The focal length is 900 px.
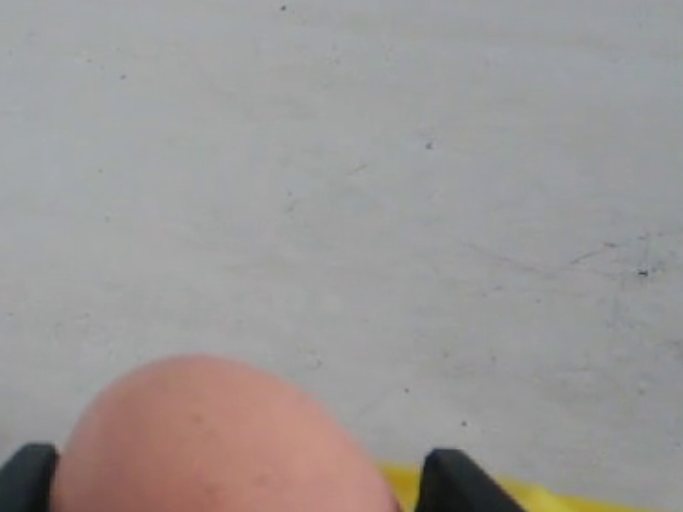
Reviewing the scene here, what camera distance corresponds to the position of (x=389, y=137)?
0.281 m

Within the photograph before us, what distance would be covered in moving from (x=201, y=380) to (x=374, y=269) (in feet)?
0.489

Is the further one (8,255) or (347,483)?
(8,255)

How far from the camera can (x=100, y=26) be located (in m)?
0.334

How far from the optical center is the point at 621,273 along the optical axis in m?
0.240

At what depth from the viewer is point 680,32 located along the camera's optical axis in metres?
0.300

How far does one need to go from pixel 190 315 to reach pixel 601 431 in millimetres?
105

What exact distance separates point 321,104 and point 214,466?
216 millimetres

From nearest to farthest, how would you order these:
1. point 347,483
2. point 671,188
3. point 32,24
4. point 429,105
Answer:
point 347,483
point 671,188
point 429,105
point 32,24

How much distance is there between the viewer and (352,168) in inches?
10.77

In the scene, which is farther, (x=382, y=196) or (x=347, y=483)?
(x=382, y=196)

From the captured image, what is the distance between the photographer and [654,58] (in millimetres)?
293

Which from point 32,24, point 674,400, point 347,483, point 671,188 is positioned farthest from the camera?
point 32,24

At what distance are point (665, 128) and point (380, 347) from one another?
110 millimetres

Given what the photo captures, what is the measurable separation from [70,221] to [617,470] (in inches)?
6.49

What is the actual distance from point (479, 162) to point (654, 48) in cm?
7.2

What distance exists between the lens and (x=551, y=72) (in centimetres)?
29.3

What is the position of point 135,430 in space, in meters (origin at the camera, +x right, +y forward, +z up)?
(-0.022, 0.094, -0.018)

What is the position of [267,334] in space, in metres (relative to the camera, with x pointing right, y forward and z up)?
(-0.019, 0.235, -0.020)

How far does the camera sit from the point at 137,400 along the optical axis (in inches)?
3.86

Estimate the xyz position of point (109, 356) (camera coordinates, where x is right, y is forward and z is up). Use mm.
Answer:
(-61, 235, -27)

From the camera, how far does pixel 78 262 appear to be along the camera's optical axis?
25.7 centimetres

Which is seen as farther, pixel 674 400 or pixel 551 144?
pixel 551 144
